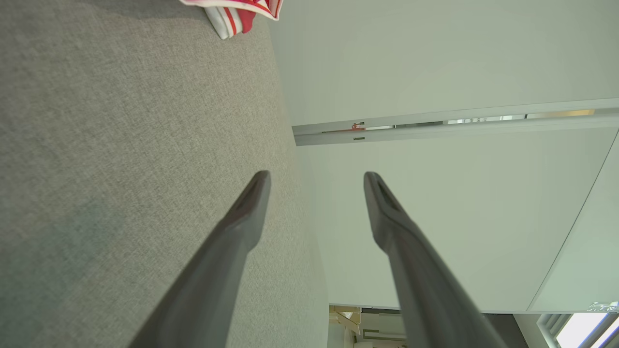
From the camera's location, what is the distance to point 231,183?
0.225 metres

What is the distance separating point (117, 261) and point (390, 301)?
1362mm

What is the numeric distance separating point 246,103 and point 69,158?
172 millimetres

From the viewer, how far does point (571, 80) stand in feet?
1.883

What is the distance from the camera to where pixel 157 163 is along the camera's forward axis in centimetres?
15.0

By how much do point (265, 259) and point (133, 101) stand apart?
8.48 inches

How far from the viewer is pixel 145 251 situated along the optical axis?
14.1 centimetres

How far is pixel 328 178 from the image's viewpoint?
2.845ft

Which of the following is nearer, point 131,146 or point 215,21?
point 131,146

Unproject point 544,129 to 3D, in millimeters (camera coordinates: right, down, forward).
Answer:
(674, -108, 652)

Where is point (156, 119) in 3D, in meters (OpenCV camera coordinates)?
(-0.098, -0.031, 0.150)

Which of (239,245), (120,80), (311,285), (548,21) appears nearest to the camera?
(239,245)

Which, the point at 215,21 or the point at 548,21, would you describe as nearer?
the point at 215,21

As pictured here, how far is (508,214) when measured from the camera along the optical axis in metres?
0.818

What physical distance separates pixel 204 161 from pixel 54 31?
112 millimetres

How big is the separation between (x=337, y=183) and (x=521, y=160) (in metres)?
0.581

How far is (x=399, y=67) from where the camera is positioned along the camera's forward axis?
2.101ft

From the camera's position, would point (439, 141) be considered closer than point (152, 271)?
No

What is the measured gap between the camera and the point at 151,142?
0.479ft

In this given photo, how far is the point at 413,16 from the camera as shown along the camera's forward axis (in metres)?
0.574

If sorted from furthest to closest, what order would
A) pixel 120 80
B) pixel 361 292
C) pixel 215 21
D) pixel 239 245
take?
pixel 361 292 → pixel 215 21 → pixel 120 80 → pixel 239 245

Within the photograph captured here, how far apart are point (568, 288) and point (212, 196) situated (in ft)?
4.832

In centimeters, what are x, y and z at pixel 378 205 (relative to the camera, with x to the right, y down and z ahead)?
(2.5, 1.4, 8.6)
